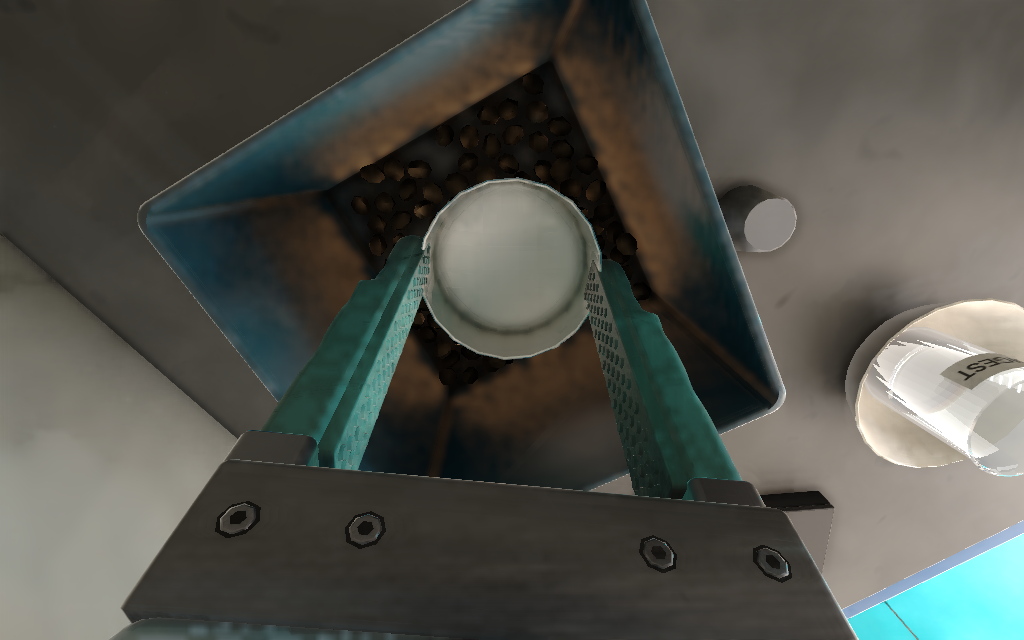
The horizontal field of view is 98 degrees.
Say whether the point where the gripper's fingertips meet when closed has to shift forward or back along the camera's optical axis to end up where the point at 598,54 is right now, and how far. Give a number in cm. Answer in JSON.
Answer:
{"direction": "back", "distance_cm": 2.2}

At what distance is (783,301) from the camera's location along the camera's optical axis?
26.4 centimetres

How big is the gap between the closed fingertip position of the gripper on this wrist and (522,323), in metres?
0.031

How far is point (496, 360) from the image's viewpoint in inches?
9.79

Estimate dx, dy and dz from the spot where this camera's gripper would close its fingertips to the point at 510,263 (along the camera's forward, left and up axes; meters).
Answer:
(0.015, 0.000, 0.004)

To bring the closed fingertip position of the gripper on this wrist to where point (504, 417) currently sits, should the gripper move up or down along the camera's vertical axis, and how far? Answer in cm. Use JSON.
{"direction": "down", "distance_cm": 6.6}

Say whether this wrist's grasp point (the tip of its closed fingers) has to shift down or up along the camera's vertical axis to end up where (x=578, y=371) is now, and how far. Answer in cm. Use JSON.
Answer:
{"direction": "down", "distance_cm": 4.5}

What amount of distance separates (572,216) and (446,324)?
6.5 centimetres

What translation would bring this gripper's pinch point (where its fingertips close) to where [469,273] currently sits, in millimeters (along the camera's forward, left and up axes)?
(16, 17, 0)

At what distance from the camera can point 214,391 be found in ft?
0.911

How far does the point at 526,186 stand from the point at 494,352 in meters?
0.065

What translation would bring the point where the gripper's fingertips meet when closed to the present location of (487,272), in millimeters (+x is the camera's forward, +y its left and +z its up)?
(16, 9, 0)

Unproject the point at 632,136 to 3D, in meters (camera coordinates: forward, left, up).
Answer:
(0.152, -0.041, 0.063)

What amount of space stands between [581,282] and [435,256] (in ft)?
0.198

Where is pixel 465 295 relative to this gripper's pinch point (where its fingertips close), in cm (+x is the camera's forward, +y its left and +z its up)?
(1.9, 1.9, -0.9)

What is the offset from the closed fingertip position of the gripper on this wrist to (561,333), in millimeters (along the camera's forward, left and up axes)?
(0, -20, -25)

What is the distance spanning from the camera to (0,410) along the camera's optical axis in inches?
7.79

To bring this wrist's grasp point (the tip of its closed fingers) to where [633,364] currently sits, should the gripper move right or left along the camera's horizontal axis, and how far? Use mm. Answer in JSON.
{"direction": "right", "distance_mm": 31}

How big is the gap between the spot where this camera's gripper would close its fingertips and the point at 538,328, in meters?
0.033

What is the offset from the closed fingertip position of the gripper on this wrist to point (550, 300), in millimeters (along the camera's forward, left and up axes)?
(20, -17, -11)
